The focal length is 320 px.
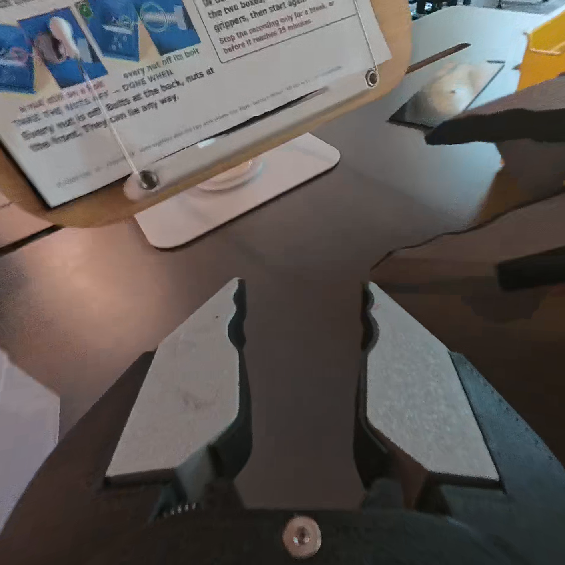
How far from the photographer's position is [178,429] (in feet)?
0.23

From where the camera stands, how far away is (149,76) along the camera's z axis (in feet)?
0.75

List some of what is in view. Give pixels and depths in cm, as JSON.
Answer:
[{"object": "instruction sheet", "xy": [153, 53], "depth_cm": 22.9}]

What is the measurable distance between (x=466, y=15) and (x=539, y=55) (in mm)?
510

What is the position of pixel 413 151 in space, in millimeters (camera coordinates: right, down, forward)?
(145, -140, 355)

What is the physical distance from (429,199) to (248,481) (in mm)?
273

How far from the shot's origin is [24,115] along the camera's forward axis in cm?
20.7

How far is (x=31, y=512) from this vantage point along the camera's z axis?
2.20 inches

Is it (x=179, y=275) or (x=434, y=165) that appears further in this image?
(x=434, y=165)

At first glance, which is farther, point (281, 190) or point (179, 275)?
point (281, 190)

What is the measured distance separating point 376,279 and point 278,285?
120 millimetres

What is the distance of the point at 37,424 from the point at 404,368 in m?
0.23

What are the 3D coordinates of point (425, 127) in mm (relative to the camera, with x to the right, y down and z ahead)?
(169, -178, 382)

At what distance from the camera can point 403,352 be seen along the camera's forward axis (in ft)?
0.29

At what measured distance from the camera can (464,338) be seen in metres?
0.20

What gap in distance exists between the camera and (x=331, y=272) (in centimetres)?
26.2

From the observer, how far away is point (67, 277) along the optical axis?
1.063 ft

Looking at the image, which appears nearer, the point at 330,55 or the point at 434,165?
the point at 330,55
